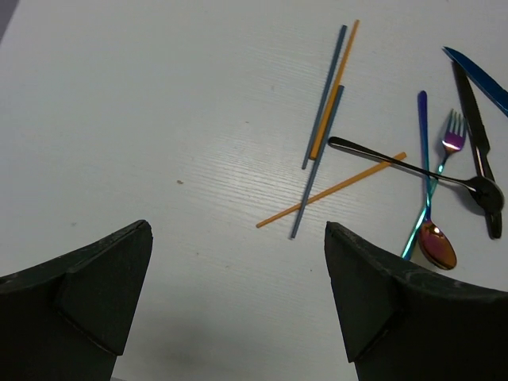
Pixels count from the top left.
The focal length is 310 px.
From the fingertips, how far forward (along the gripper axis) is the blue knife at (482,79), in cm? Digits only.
26.5
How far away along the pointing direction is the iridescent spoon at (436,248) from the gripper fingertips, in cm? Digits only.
7.5
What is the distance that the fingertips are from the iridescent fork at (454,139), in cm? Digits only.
31.6
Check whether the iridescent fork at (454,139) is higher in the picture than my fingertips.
yes
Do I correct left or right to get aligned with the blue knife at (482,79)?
right
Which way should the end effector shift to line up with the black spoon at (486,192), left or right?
right
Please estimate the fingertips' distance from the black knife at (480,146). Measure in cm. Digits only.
35.3
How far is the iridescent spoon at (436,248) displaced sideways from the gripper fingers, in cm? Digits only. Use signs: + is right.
19.6
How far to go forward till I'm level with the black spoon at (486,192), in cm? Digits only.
13.5
